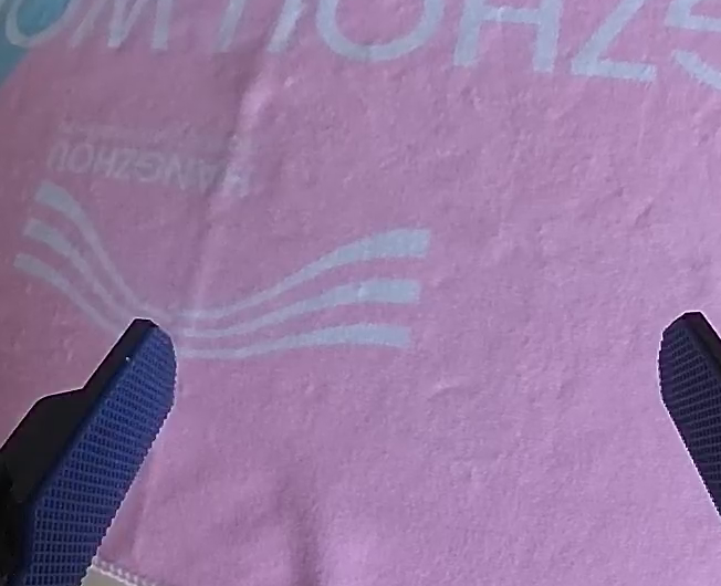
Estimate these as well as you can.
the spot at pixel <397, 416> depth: 0.21m.
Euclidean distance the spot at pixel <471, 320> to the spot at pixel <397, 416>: 0.04m.
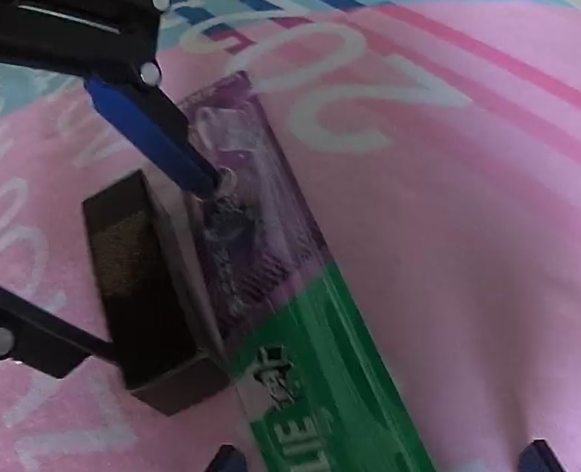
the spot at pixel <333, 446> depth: 0.12m.
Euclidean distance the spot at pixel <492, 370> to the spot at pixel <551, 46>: 0.19m.
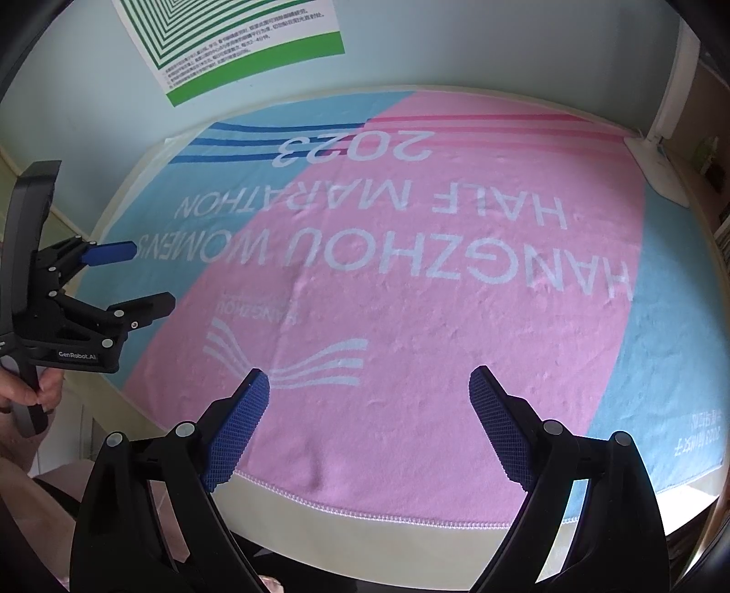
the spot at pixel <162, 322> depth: 0.27m.
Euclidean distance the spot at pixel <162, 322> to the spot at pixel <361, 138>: 0.35m.
